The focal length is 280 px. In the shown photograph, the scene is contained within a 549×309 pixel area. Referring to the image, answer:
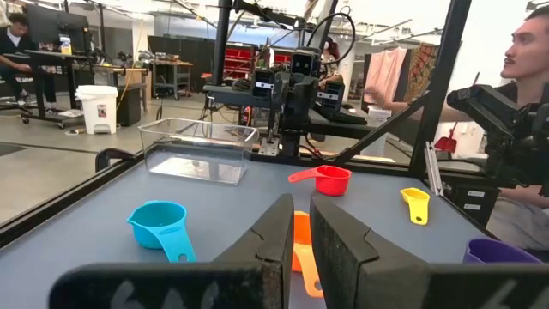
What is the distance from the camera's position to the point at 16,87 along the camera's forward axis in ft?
12.659

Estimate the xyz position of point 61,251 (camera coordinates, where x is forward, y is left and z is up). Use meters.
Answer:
(0.349, 0.274, -0.119)

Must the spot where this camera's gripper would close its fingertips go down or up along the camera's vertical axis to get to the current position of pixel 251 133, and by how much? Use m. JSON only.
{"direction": "up", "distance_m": 0.079}

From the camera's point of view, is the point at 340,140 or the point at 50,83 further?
the point at 50,83

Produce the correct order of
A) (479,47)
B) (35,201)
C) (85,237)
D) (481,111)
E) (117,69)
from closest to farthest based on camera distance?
(85,237)
(481,111)
(35,201)
(479,47)
(117,69)

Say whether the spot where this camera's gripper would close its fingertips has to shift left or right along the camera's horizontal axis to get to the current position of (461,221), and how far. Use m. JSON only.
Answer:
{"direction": "right", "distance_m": 0.361}

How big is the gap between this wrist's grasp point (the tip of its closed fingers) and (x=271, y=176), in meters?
0.569

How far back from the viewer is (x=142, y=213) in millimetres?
392

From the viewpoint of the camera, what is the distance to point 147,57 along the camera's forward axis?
15.405ft

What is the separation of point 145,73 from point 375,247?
5.255m

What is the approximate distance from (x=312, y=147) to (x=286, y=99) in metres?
0.289

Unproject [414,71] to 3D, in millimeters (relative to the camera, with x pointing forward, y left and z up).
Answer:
(4006, -1999, 1245)

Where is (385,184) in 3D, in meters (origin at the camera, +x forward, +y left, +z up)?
(0.705, -0.276, -0.070)

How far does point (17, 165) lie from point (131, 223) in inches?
119.28

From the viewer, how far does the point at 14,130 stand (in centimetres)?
337.8

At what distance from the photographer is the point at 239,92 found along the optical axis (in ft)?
3.858

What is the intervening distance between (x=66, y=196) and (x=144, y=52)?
495.8cm

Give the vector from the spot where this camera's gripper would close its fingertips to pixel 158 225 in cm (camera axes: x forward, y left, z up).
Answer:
(29.8, 18.5, -8.1)

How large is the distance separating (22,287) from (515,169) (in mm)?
1040

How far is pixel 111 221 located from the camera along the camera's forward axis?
420 mm

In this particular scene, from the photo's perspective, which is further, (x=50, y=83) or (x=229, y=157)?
(x=50, y=83)

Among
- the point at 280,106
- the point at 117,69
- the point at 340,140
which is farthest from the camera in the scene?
the point at 117,69

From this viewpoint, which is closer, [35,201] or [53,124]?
[35,201]

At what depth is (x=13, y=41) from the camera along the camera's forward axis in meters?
3.485

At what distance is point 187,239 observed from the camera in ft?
1.140

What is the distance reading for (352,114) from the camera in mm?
1238

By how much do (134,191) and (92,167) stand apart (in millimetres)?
2576
